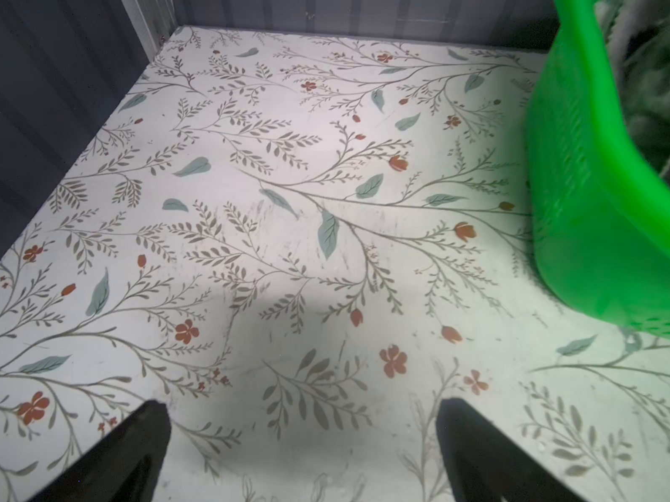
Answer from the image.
[request] The gripper should point straight at the basket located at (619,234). How far must it move in each in-plane direction?
[reply] Move 13.7 cm to the right and 4.0 cm up to align with the basket.
[request] What forward advance puts the fingertips level with the basket?
[reply] Something like 4.9 cm.
